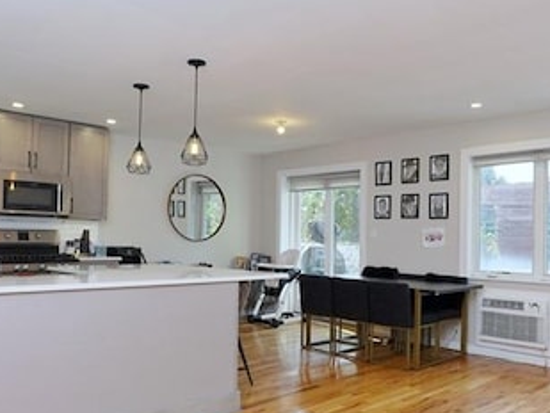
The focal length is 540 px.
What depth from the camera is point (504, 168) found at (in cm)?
558

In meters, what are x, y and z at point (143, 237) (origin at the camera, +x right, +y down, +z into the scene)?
(-1.69, 0.41, 7.04)

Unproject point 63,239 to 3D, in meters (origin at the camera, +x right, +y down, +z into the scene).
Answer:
(-2.44, 0.39, 6.35)

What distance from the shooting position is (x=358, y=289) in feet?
17.3

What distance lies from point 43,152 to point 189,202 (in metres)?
2.14

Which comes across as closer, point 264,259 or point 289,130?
point 289,130

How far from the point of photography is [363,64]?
12.8ft

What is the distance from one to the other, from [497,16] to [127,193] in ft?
16.7

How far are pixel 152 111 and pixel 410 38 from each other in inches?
119

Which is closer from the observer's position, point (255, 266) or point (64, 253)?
point (64, 253)

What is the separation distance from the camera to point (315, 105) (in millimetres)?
5166

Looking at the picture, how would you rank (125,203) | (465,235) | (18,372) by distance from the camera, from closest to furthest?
(18,372), (465,235), (125,203)

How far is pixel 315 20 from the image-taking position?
3.14m

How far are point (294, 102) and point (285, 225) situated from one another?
3.22 metres

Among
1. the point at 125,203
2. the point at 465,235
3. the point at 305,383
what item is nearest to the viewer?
the point at 305,383

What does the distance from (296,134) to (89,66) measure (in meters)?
2.97

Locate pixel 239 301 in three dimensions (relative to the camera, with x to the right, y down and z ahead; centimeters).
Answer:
(-25, 69, 387)

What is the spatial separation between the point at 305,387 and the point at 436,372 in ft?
4.23

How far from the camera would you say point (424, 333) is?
19.3 ft

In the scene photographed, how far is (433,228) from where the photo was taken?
235 inches

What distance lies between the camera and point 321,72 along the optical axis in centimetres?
411

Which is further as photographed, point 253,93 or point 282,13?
point 253,93

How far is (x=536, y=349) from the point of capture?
16.5 feet
